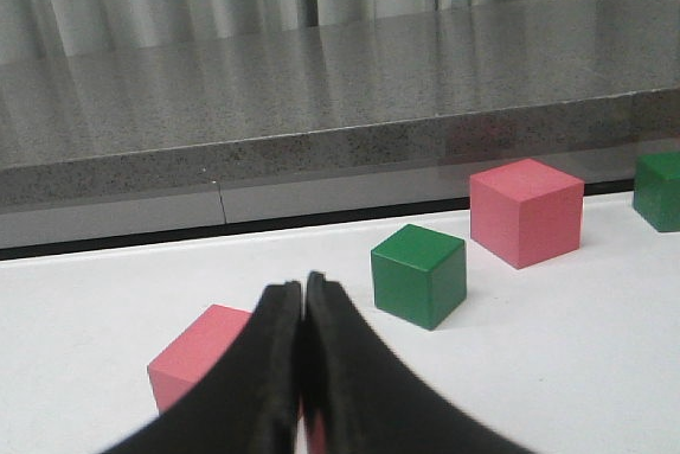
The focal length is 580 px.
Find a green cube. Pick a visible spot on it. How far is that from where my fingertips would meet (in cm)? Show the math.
Where the fingertips would meet: at (299, 354), depth ≈ 11.6 cm
Green cube: at (421, 262), depth ≈ 39.0 cm
Forward = object depth - fingertip depth = 39.0 - 11.6 = 27.4 cm
Right of the fingertips ≈ 8.0 cm
Down from the fingertips ≈ 1.6 cm
Straight-line distance = √(forward² + right² + down²) = √(27.4² + 8.0² + 1.6²) = 28.6 cm
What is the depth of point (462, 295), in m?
0.421
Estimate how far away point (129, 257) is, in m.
0.547
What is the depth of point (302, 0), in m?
1.089
